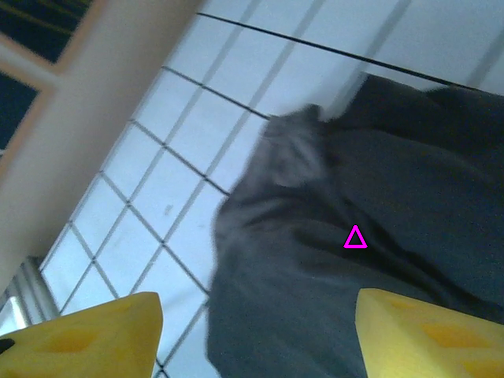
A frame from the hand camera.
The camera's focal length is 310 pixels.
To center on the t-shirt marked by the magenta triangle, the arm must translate right.
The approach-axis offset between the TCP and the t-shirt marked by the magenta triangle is 11.3 cm.
